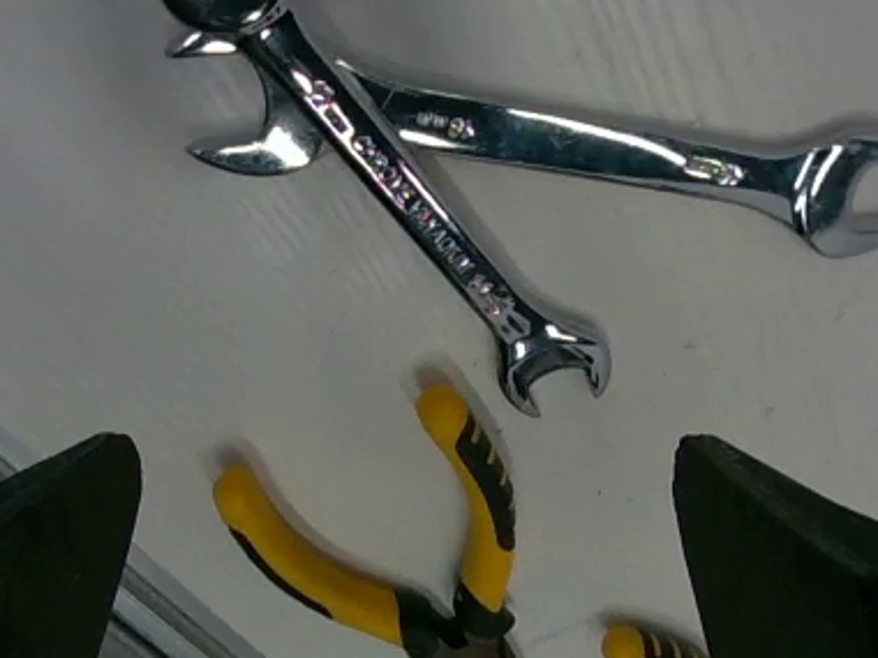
Operator: Which side of the pliers at (465,645) needs a block so the silver wrench at (239,15) can't slide sideways into it, right or left, from the camera's view?
Robot: Left.
Operator: To move the view from the pliers at (465,645) over to the silver wrench at (239,15), should the frame pan left or right?
Robot: Left.
Operator: Taking image rows numbered from the top, is the row of the pliers at (465,645) minus the row of the silver wrench at (239,15) negative or positive?
Robot: Positive.
Operator: A curtain is lowered over the photo from its top edge. Which of the pliers at (465,645) or the silver wrench at (239,15) gets covered first?
Robot: The silver wrench.
Operator: In a depth map where nearer surfaces are rendered brighter, which of the silver wrench at (239,15) or the pliers at (465,645) would appear darker?
Robot: The pliers.
